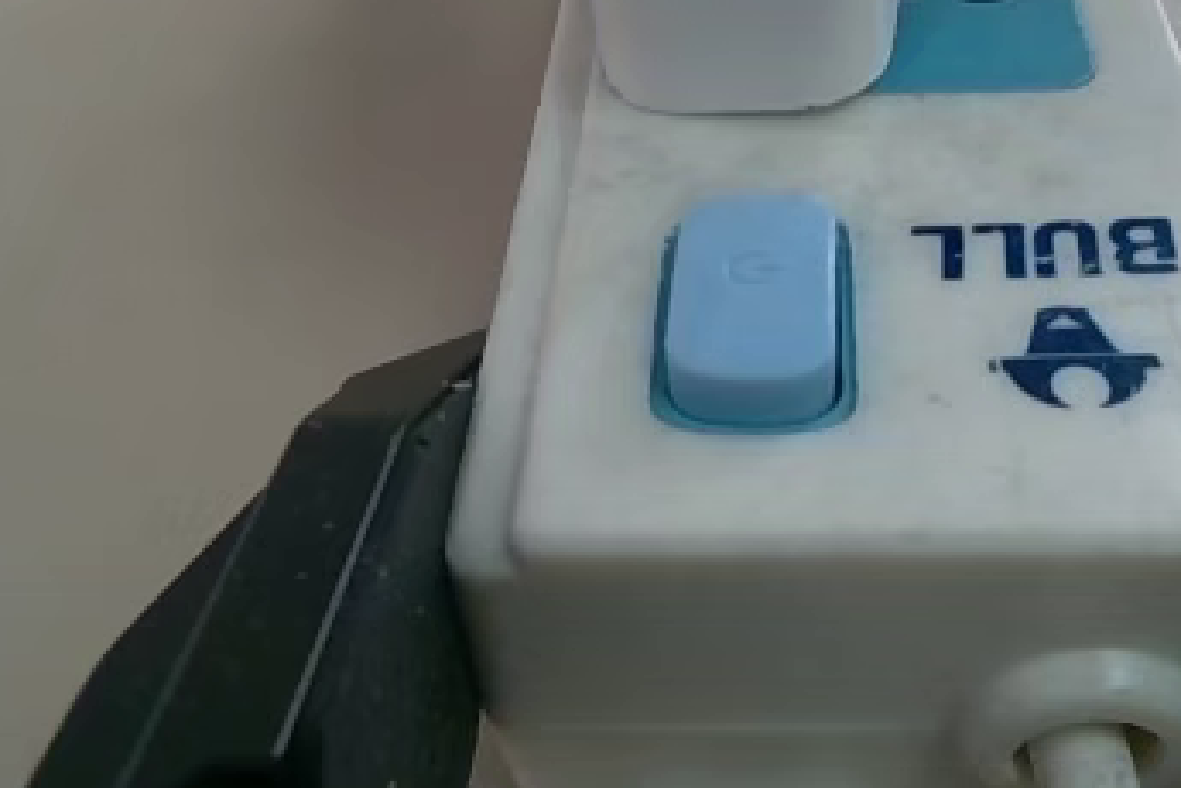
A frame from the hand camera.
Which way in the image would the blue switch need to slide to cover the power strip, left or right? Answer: right
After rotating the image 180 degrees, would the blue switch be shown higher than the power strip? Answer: no
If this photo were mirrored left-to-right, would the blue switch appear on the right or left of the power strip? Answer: right
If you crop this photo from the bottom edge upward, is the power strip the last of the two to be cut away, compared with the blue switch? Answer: no
